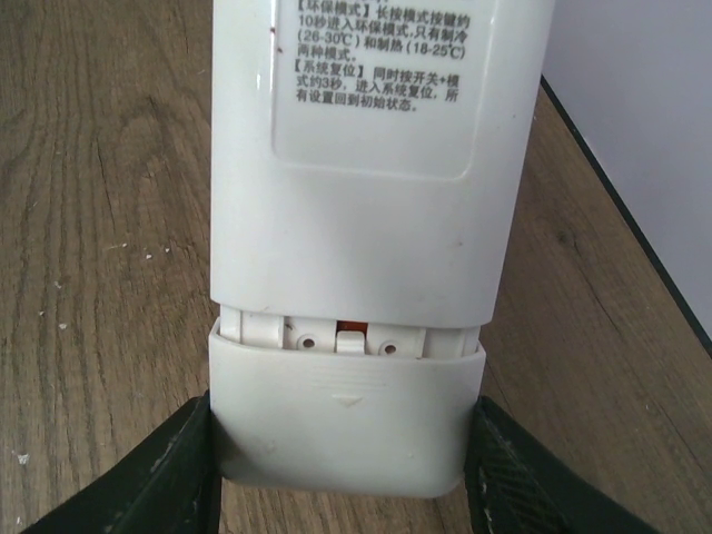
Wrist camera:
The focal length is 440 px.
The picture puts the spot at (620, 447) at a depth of 31.4cm.
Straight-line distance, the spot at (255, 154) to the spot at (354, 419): 5.1cm.
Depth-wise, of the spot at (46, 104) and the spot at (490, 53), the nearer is the spot at (490, 53).
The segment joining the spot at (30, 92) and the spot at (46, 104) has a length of 1.4cm.
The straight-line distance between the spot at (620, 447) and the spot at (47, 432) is 36.8cm.
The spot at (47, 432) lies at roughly 22.0cm from the camera.
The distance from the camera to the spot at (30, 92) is 30.5cm.
